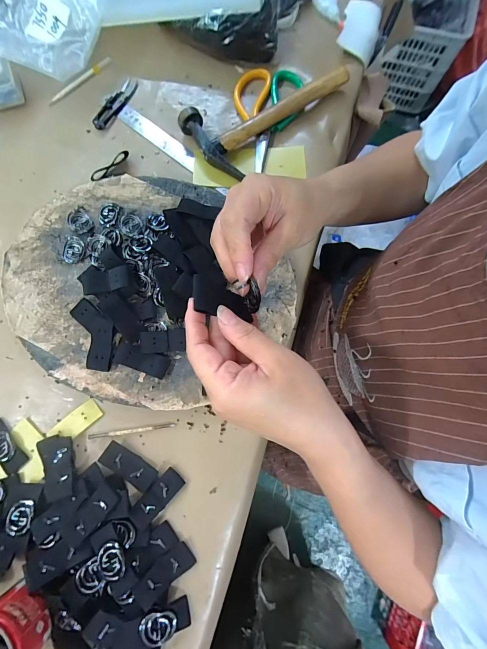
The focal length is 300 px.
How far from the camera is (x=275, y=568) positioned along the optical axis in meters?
0.767

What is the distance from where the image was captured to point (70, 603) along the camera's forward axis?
28.3 cm

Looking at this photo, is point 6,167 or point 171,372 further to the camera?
point 6,167

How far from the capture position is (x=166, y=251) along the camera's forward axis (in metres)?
0.371

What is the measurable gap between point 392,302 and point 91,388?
327 millimetres

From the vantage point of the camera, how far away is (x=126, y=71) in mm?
499

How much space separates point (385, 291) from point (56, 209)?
0.416 metres

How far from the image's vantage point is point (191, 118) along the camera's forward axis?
0.419 metres

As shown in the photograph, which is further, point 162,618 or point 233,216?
point 162,618

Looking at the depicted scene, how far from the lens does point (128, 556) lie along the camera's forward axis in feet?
0.997

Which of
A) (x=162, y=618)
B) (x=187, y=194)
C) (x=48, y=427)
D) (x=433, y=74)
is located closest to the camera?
(x=162, y=618)

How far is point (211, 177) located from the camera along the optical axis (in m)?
0.427

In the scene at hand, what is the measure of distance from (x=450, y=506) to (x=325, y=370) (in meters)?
0.184

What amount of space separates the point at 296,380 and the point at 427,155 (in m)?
0.258

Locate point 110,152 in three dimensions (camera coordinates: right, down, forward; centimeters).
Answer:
(-19.5, -25.3, 44.4)

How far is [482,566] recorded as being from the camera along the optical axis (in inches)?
7.63

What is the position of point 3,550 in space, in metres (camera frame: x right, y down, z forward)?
(-0.248, 0.233, 0.312)

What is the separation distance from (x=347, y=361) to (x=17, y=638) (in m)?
0.385

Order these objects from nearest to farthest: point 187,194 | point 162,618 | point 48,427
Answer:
1. point 162,618
2. point 48,427
3. point 187,194

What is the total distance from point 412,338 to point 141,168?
0.418 meters

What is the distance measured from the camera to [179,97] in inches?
18.22

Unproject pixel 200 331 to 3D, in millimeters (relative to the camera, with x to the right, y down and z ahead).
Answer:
(-30, 5, 211)

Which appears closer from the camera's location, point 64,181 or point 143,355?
point 143,355
